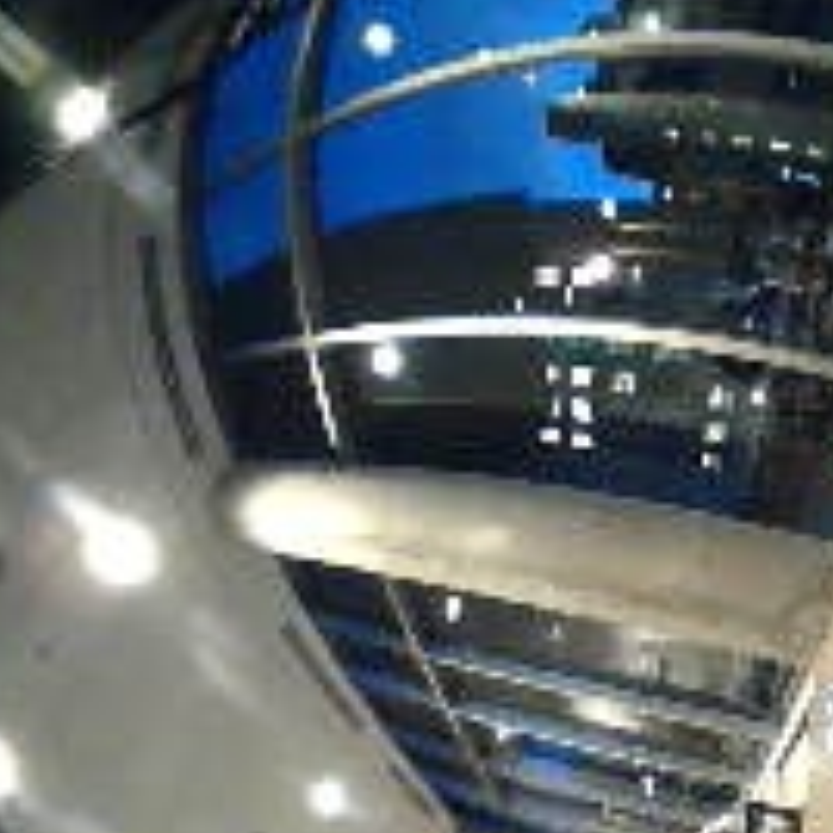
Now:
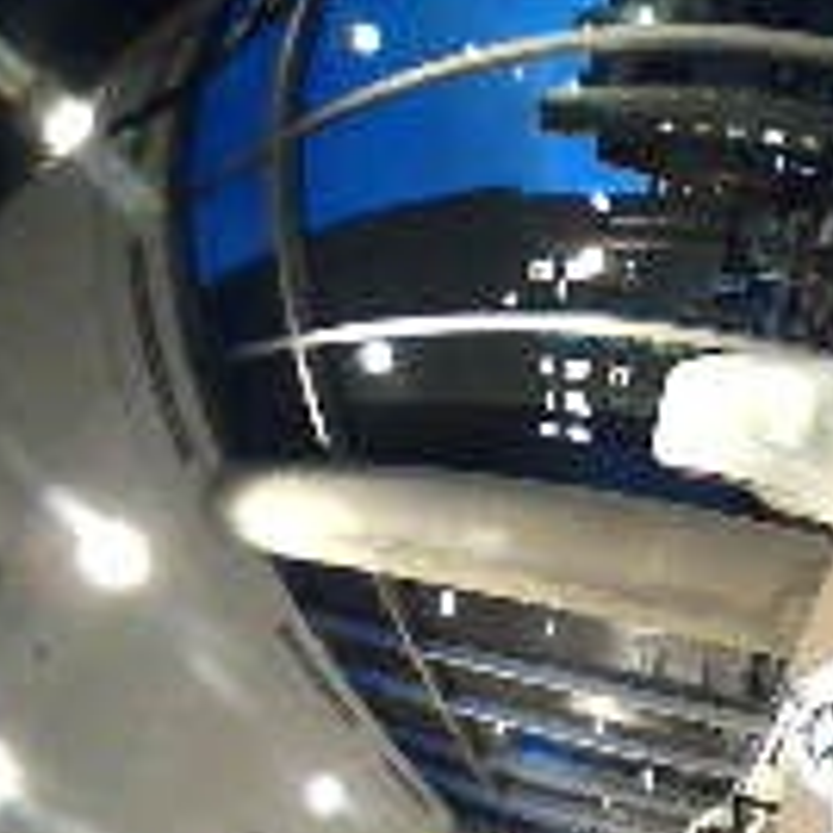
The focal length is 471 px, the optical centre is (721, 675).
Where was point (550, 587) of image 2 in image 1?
[557, 592]
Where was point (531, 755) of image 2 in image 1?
[534, 760]
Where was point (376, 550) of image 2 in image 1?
[384, 551]
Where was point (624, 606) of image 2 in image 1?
[631, 612]
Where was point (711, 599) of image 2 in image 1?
[717, 606]
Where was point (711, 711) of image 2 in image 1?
[718, 718]
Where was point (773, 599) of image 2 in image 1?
[783, 607]
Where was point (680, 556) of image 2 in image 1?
[685, 562]
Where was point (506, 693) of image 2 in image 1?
[514, 698]
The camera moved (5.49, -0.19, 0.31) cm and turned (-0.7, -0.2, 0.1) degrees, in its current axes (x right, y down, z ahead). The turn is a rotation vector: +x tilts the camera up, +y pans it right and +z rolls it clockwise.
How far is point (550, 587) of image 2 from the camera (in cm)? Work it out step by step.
Same point in image 1: (557, 592)
Lens distortion: small
Without the rotation = (557, 592) rotated by (0.7, 0.2, -0.1) degrees = (558, 586)
Parallax in x = 558 - 550 = 8 px, too small to triangulate
Depth: about 208.6 cm
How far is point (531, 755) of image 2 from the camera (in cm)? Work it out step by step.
Same point in image 1: (534, 760)
Lens distortion: too large to triangulate
Depth: about 508.1 cm
